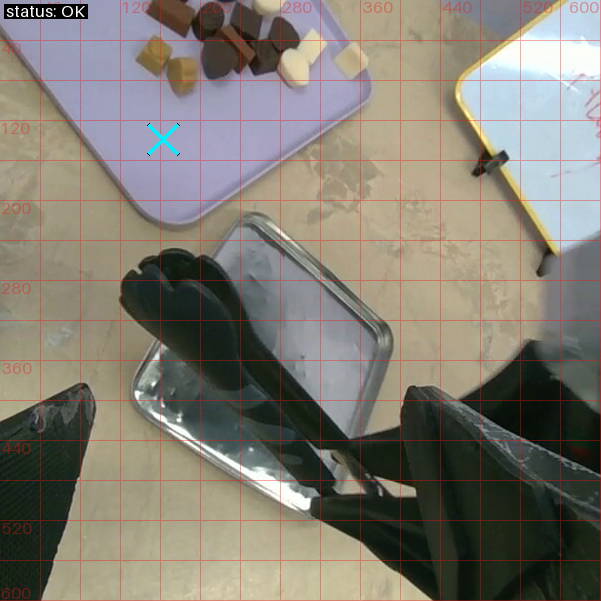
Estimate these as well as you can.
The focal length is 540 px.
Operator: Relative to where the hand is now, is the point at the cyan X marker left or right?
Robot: left
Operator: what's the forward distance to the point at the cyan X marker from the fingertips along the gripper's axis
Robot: 29.6 centimetres
